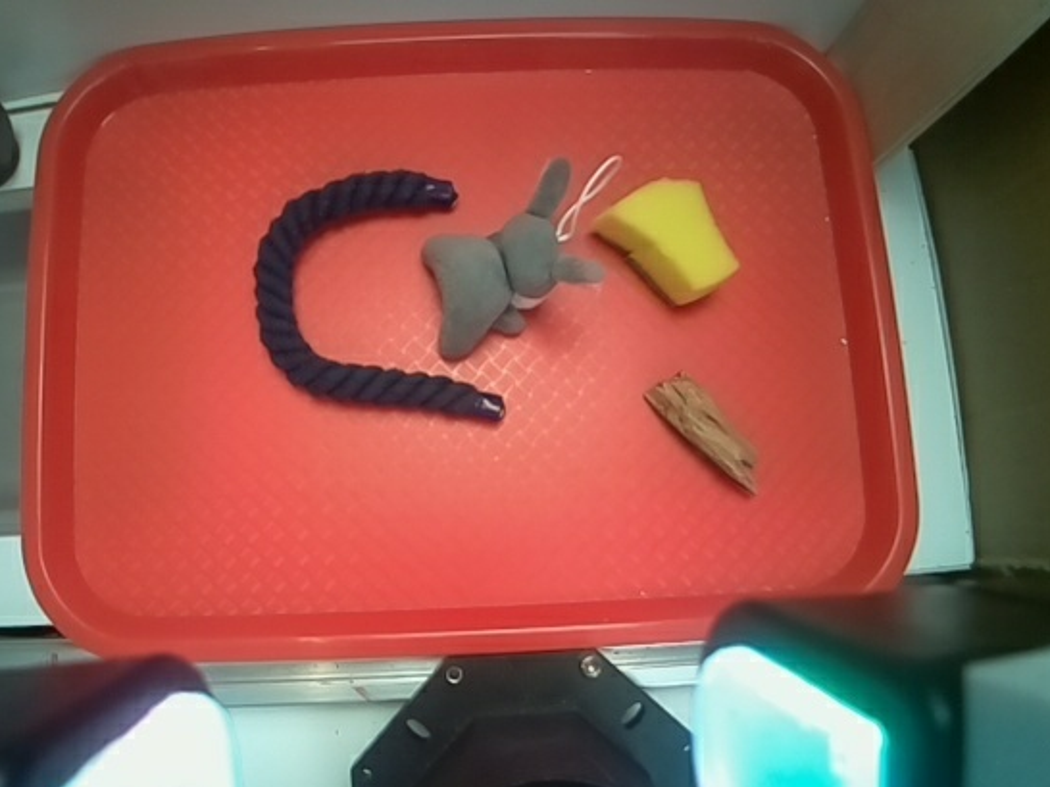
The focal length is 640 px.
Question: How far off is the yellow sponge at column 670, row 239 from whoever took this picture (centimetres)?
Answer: 27.1cm

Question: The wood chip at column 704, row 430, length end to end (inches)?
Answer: 2.3in

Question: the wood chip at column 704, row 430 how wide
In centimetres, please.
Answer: 2.0cm

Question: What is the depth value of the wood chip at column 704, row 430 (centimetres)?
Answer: 27.5cm

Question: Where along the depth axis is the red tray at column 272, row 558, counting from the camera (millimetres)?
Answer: 286mm

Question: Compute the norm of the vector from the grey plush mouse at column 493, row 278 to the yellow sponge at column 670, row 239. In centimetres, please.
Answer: 8.0cm

